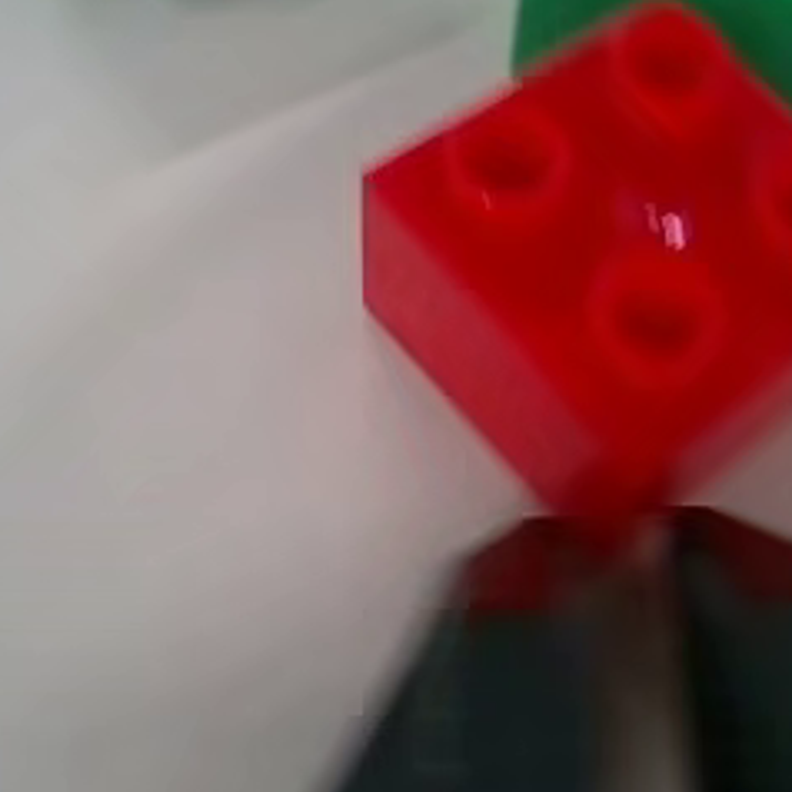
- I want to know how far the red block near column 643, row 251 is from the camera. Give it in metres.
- The depth is 0.092 m.
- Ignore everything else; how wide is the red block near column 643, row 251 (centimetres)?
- Just about 3.4 cm.
